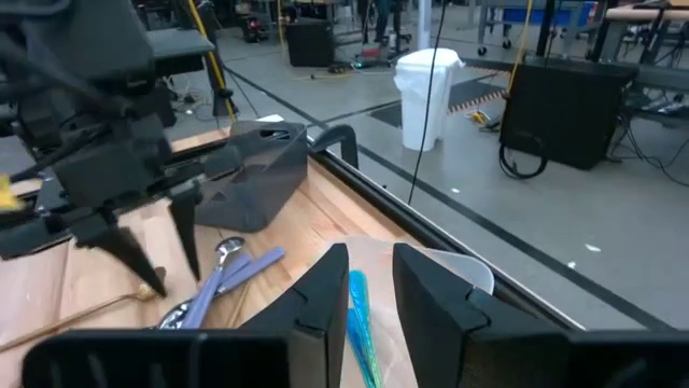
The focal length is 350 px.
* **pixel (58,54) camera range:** 0.20 meters
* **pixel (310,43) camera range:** 4.30 meters
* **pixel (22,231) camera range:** 0.24 meters
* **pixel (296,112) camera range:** 3.20 meters
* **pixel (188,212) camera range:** 0.30 meters
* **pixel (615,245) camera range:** 1.52 meters
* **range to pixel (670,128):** 2.38 meters
